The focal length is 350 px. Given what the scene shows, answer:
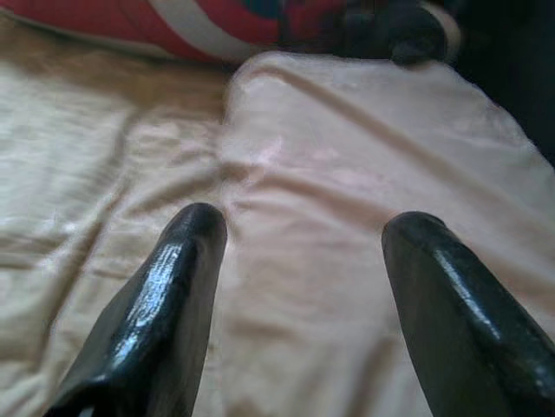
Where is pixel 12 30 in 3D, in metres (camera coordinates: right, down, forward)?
(-0.435, -0.291, 0.550)

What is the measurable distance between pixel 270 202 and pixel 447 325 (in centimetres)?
22.9

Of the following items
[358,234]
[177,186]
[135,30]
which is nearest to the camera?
[358,234]

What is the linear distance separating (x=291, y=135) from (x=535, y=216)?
0.239 m

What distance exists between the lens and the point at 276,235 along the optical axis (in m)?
0.266

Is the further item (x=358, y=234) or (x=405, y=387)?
(x=358, y=234)

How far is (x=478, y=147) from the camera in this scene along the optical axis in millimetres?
385

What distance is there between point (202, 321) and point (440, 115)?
16.93 inches

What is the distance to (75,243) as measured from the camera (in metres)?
0.327

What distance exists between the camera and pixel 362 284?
0.233 metres

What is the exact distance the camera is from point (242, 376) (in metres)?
0.207

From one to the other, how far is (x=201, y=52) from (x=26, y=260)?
41.3cm

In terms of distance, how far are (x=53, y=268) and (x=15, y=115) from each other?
0.840 feet

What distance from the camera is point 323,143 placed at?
0.356 m

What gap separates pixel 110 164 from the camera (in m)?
0.415

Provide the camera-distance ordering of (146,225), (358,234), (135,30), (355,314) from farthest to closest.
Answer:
1. (135,30)
2. (146,225)
3. (358,234)
4. (355,314)

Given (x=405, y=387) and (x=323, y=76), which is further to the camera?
(x=323, y=76)

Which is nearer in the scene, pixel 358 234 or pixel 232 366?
pixel 232 366

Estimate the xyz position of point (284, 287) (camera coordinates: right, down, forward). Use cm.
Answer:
(0.1, 5.1, 23.3)

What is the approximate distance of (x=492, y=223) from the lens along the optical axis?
294 mm

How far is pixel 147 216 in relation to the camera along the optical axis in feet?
1.215

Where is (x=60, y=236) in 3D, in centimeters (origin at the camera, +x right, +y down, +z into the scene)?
(-21.1, 2.4, 32.7)

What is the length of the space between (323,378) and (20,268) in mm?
276
